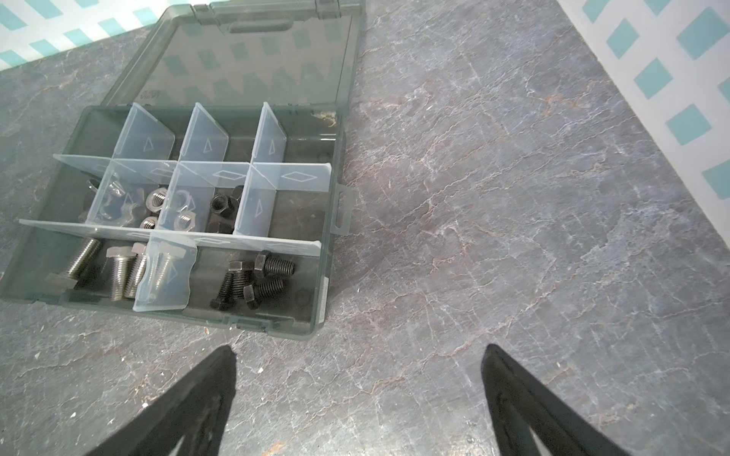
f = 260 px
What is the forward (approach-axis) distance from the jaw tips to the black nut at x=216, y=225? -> approx. 18.2 cm
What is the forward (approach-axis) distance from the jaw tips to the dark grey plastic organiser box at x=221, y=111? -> approx. 22.3 cm
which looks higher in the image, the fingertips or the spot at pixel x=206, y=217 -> the spot at pixel x=206, y=217
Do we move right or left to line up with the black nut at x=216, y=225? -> left
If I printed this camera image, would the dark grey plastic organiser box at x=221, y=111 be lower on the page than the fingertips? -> no
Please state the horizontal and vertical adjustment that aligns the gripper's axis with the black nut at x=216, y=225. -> left 15.0 cm / down 4.3 cm
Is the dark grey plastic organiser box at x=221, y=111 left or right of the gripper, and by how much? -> left 13.9 cm
